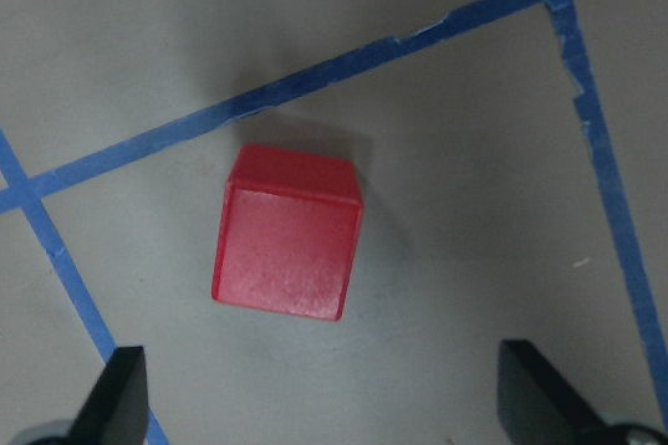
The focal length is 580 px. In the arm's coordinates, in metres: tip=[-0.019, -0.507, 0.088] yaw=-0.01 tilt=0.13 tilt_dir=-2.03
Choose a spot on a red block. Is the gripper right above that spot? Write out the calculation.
Red block: at (292, 208)
Where the gripper would land: (316, 272)
Gap right in the image ≈ -0.008 m
Gap up in the image ≈ 0.026 m
Image right, in the arm's axes = (cos(yaw), sin(yaw)) = (cos(-0.01), sin(-0.01)) = (1.000, -0.010)
Image up, in the arm's axes = (-sin(yaw), cos(yaw)) = (0.010, 1.000)
Move = gap right · image right + gap up · image up = -0.008 · (1.000, -0.010) + 0.026 · (0.010, 1.000) = (-0.008, 0.026) m
Target = tip + move = (-0.019, -0.507) + (-0.008, 0.026) = (-0.027, -0.481) m
Length of the move = √((-0.008)² + 0.026²) = 0.027 m
Lined up (within 0.02 m)? 0.027 ≥ 0.02, so no
